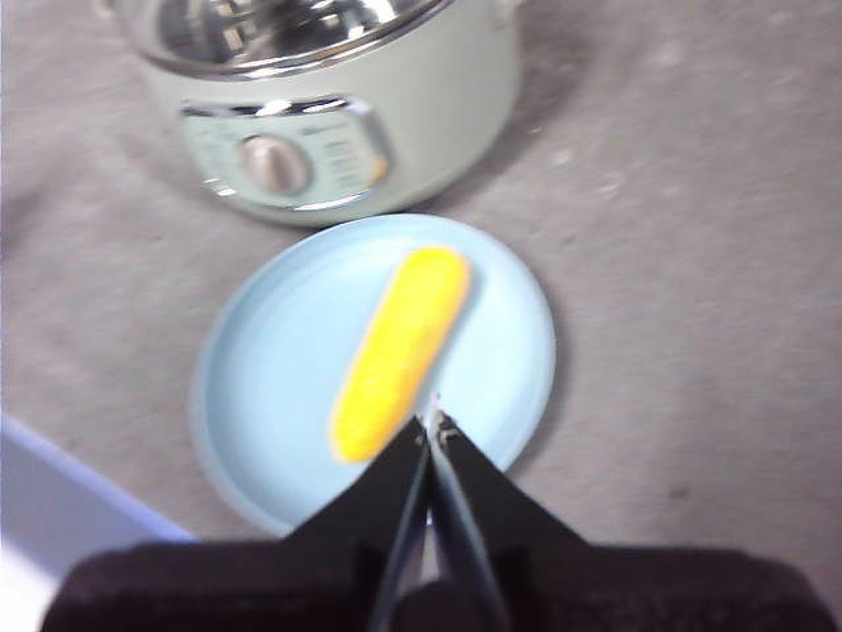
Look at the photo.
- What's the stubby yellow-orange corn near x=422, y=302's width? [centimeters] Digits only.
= 3.9
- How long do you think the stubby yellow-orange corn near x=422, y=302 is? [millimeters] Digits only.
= 133
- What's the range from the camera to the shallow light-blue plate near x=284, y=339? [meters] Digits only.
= 0.368
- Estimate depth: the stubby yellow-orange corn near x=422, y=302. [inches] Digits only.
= 12.9
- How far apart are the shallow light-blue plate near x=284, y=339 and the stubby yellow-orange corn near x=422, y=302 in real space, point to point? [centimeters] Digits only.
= 9.7
